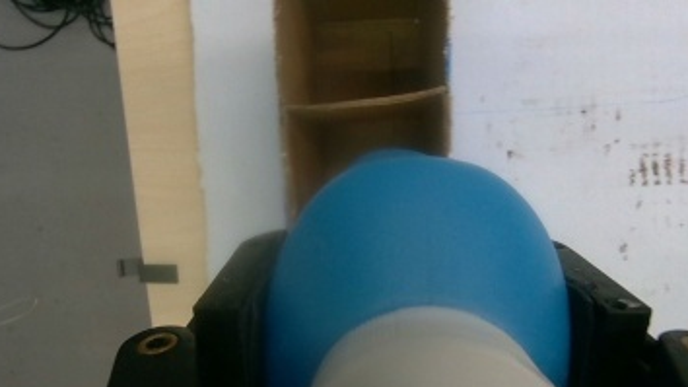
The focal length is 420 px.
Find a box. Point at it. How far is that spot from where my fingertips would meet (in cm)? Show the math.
Where the fingertips would meet: pixel (391, 261), depth ≈ 11.4 cm
Box: pixel (360, 47), depth ≈ 39.2 cm
Forward = object depth - fingertip depth = 39.2 - 11.4 = 27.8 cm
Right of the fingertips ≈ -0.5 cm
Down from the fingertips ≈ -18.1 cm
Straight-line distance = sqrt(forward^2 + right^2 + down^2) = sqrt(27.8^2 + (-0.5)^2 + (-18.1)^2) = 33.2 cm
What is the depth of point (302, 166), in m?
0.29
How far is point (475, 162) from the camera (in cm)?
40.5
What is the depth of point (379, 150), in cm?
40.4
